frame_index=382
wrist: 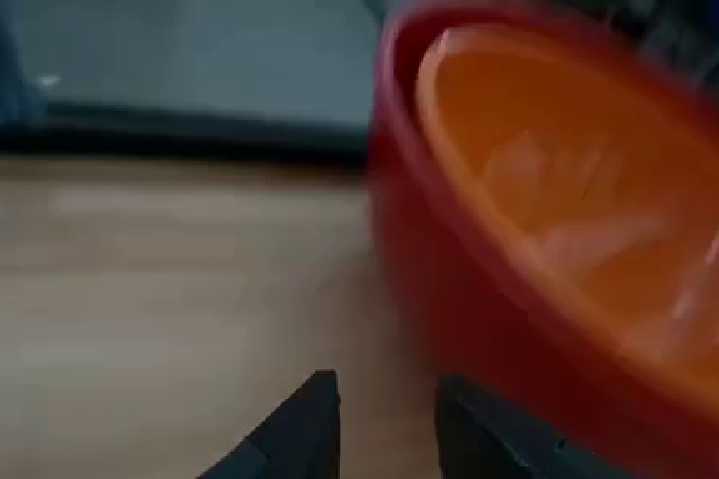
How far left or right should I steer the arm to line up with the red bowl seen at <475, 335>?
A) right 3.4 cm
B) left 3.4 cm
A)
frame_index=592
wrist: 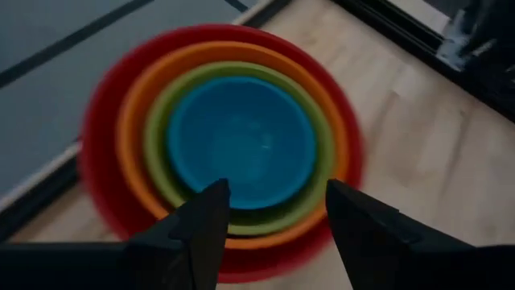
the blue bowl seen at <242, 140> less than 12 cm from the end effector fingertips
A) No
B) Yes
A)
